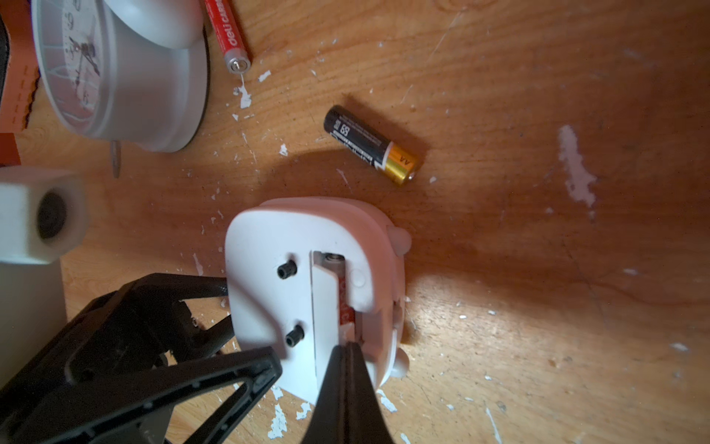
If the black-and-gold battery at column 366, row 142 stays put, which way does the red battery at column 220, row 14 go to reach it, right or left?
right
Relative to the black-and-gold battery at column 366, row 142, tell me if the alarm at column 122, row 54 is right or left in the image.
left
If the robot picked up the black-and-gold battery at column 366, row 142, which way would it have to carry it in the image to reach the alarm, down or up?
up
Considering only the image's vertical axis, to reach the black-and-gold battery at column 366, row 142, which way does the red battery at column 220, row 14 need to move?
down
